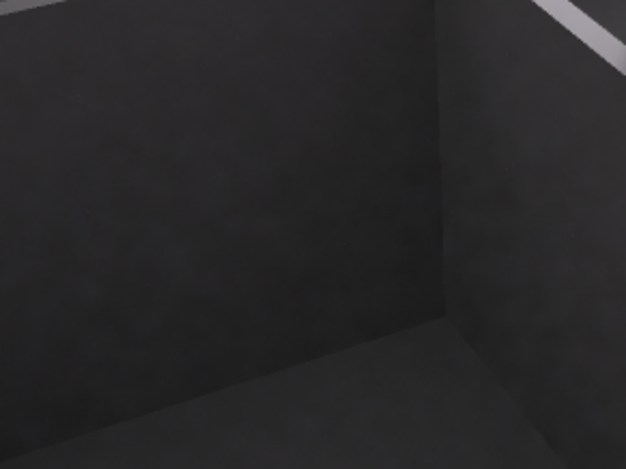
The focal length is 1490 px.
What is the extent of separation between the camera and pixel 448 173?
700 mm

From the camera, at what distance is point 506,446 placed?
2.226 ft

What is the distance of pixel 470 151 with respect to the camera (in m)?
0.667

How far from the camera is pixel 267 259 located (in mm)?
697

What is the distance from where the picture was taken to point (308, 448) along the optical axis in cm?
68.9

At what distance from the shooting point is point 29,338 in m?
0.670

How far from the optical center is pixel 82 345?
683 millimetres
